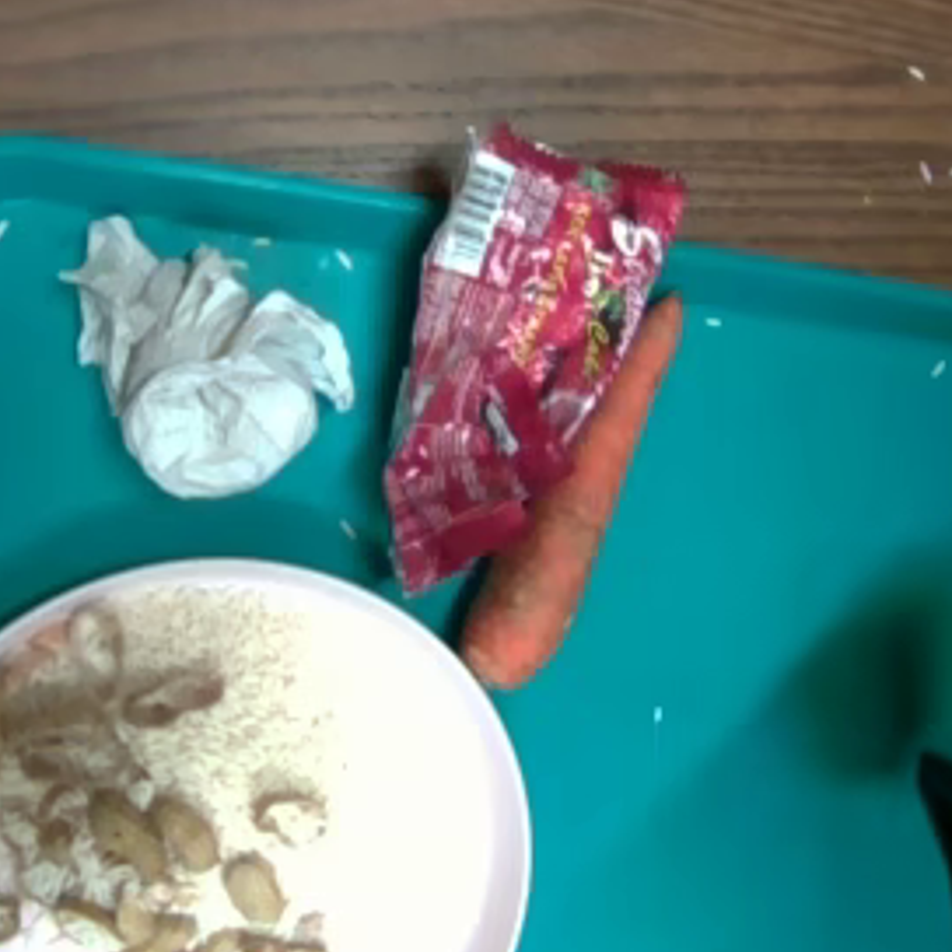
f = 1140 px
Reading the image from its right edge, does the white tissue at column 218, row 365 come later than the red crinkled snack wrapper at column 551, row 243? Yes
Looking at this photo, which side of the red crinkled snack wrapper at column 551, row 243 holds the white tissue at column 218, row 365, right or left? Left
